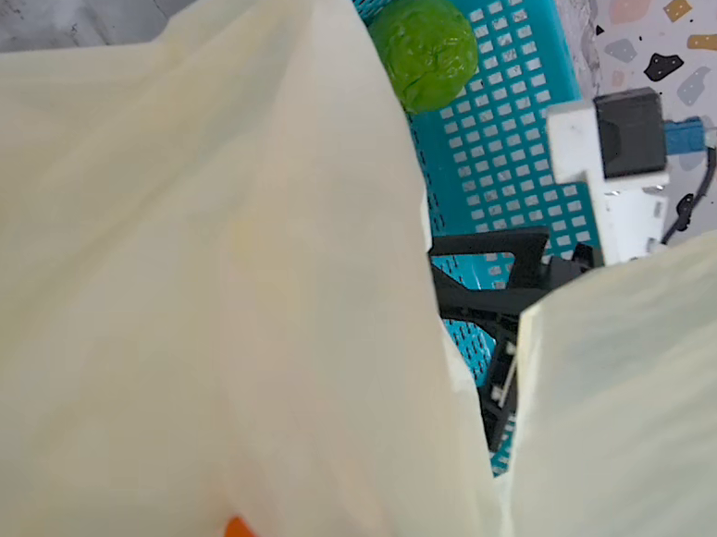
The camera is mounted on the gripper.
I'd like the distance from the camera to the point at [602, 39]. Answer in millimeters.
784 millimeters.

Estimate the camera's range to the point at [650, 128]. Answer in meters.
0.244 meters.

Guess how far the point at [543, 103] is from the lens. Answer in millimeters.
412 millimeters.

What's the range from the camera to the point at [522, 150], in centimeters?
43.0 centimeters.

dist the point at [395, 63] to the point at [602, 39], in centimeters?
52.4 centimeters.

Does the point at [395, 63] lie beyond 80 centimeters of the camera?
No.

